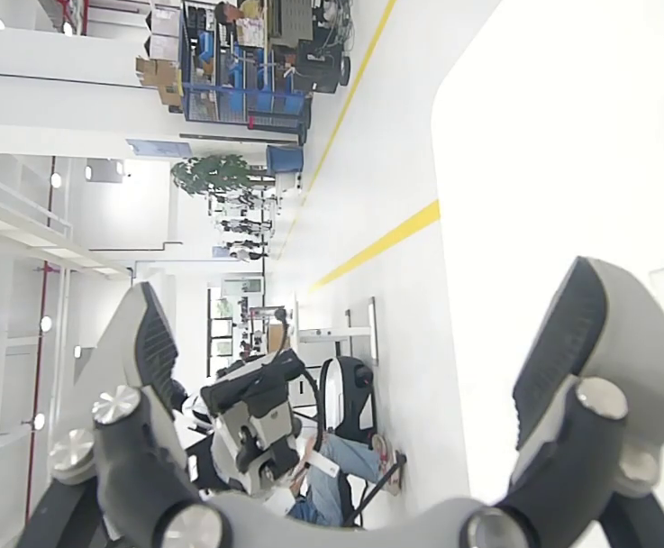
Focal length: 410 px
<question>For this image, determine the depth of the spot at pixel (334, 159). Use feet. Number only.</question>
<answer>13.1</answer>
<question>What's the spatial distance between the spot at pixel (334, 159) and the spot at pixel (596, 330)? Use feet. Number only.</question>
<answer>13.4</answer>
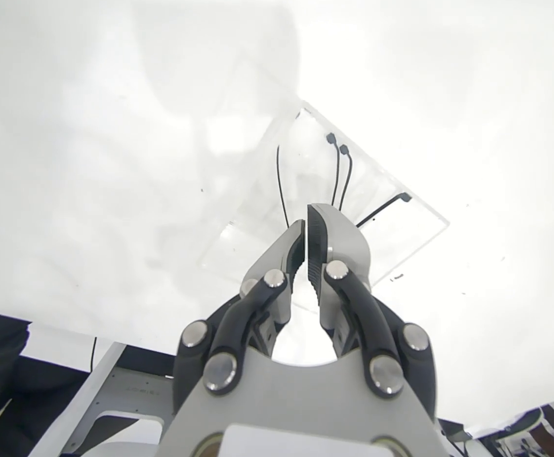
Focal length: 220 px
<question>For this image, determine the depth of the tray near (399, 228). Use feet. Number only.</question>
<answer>0.5</answer>
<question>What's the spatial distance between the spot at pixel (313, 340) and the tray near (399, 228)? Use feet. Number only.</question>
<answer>0.5</answer>
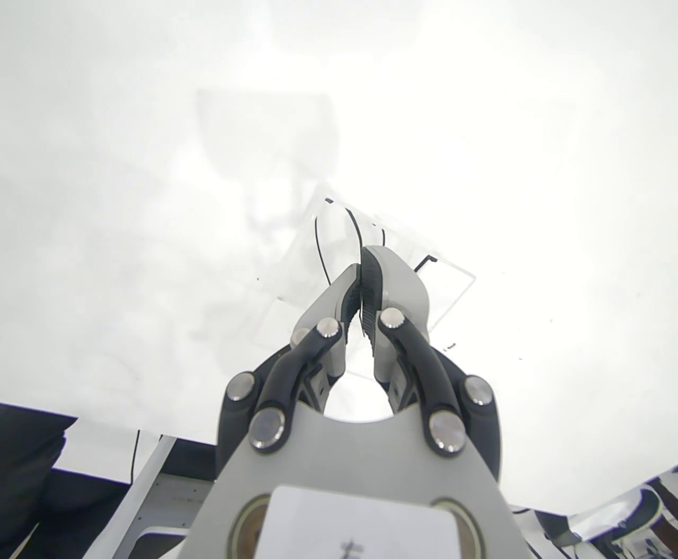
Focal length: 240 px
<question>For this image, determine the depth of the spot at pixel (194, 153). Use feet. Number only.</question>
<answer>0.4</answer>
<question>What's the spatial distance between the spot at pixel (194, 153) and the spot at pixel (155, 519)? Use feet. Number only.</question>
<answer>2.4</answer>
